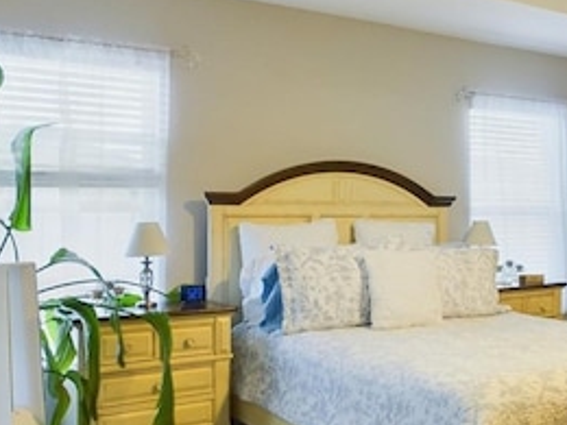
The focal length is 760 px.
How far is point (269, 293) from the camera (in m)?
3.764
